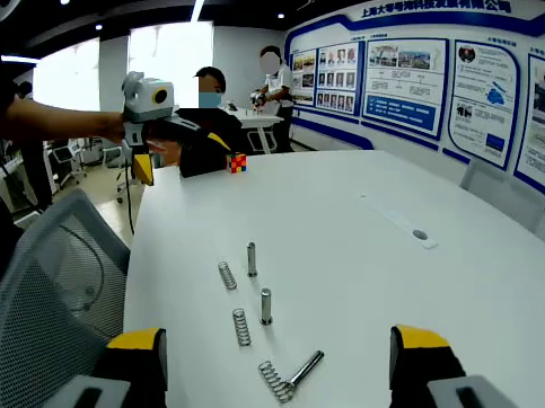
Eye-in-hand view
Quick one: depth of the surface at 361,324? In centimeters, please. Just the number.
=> 27.3
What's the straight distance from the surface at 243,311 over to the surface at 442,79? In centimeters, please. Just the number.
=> 249.2
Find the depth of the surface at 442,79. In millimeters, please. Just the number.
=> 1597
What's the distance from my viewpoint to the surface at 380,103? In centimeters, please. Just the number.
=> 245.3
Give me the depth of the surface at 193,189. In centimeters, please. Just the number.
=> 66.3
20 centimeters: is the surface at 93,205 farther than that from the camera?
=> Yes.
